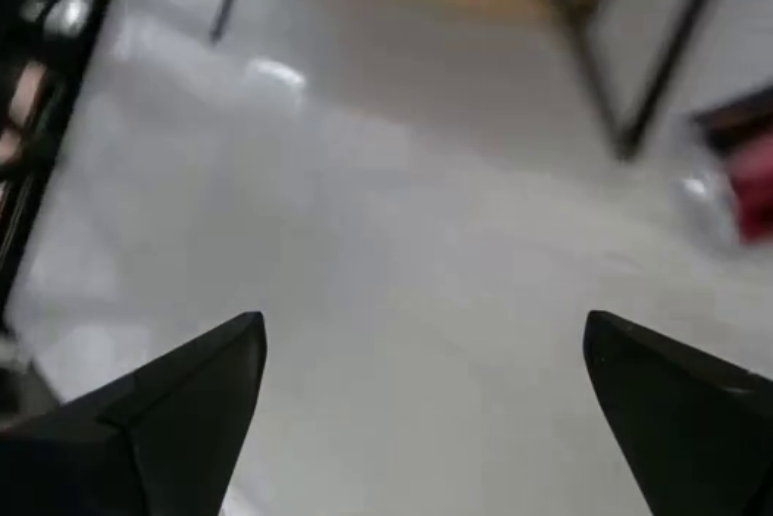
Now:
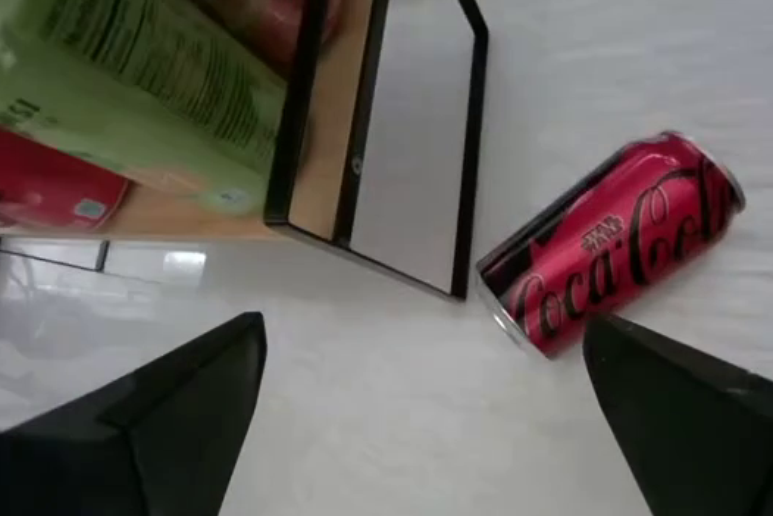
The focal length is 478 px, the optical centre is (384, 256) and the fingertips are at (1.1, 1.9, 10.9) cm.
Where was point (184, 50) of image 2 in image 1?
out of view
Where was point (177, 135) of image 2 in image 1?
out of view
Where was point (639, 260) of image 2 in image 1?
out of view
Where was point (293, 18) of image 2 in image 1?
out of view
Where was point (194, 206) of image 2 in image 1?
out of view
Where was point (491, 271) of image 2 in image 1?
[725, 124]
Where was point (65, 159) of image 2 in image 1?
out of view
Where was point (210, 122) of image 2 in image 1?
out of view
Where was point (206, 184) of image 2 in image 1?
out of view
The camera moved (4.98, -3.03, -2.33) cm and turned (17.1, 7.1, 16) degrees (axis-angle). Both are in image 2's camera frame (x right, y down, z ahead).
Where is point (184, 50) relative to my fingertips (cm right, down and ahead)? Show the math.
Same point in image 1: out of view, so can't triangulate
Depth by eye ~ 15.2 cm
Right of the camera = (x - centre x) * depth / focal length = (184 - 384) * 15.2 / 478 = -6.4 cm
Down from the camera = (y - centre y) * depth / focal length = (50 - 256) * 15.2 / 478 = -6.6 cm
Offset = (right, down, depth) - fingertips = (-6.4, -6.6, 15.2) - (1.1, 1.9, 10.9) = (-7.5, -8.5, 4.3) cm
Between the fingers? no
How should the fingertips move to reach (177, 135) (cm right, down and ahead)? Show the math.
Same point in image 1: out of view, so can't triangulate
Depth by eye ~ 16.2 cm
Right of the camera = (x - centre x) * depth / focal length = (177 - 384) * 16.2 / 478 = -7.0 cm
Down from the camera = (y - centre y) * depth / focal length = (135 - 256) * 16.2 / 478 = -4.1 cm
Offset = (right, down, depth) - fingertips = (-7.0, -4.1, 16.2) - (1.1, 1.9, 10.9) = (-8.1, -6.0, 5.3) cm
Between the fingers? no
